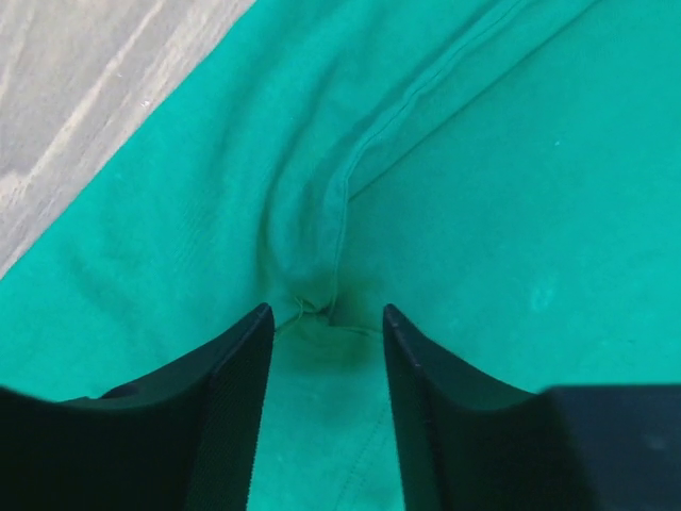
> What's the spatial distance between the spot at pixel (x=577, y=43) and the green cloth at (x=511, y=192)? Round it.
About 6cm.
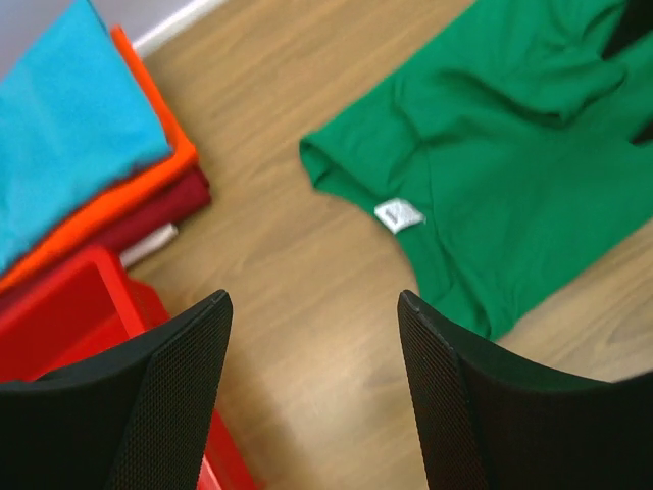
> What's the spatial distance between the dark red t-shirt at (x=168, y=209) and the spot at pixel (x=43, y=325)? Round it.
About 14cm.
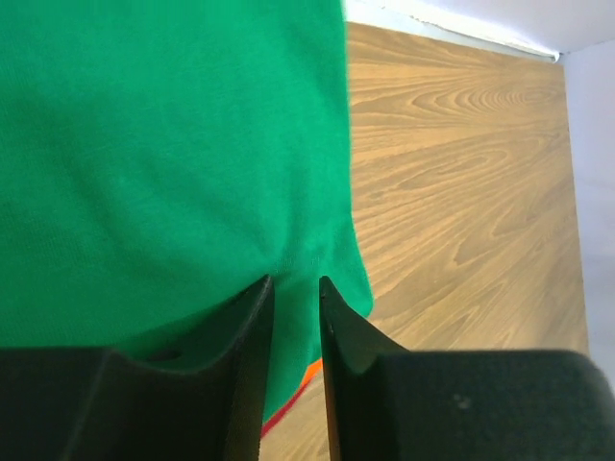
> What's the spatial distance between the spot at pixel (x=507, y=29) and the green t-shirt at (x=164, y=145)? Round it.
About 57cm.
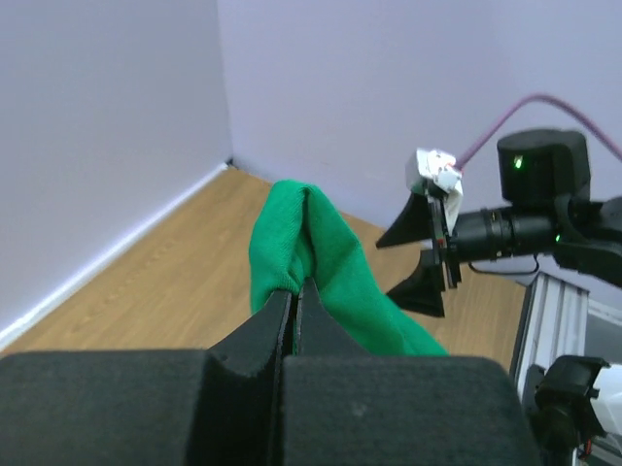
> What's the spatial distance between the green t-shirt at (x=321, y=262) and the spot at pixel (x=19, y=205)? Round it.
About 60cm.
